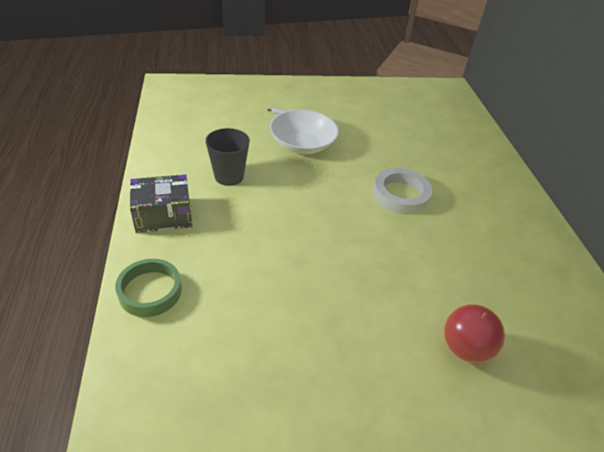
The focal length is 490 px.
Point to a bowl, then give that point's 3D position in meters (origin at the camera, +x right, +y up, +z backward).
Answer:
(304,131), at (0.004, 0.206, -1.063)

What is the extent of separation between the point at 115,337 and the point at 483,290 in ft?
1.84

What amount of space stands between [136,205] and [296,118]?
424 mm

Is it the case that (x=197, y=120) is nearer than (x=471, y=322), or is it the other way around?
(x=471, y=322)

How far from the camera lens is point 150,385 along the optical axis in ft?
2.08

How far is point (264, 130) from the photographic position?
106.5 cm

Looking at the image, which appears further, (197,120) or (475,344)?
(197,120)

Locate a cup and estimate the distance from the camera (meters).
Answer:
(228, 163), 0.876 meters

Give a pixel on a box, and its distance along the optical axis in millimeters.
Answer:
(160, 203), 794 millimeters

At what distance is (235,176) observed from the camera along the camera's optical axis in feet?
2.98

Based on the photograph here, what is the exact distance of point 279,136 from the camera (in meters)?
1.03

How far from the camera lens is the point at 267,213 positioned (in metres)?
0.88

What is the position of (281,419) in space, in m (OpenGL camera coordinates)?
(-0.025, -0.242, -0.614)

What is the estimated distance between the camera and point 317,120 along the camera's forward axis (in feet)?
3.48

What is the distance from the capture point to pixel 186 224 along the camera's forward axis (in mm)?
833

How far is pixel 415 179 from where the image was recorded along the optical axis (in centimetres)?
94.7

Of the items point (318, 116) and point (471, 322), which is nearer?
point (471, 322)

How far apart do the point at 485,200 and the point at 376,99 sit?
39.9 cm

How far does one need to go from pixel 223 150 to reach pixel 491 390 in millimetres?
612

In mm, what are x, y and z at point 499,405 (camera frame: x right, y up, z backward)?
(262, -239, -647)
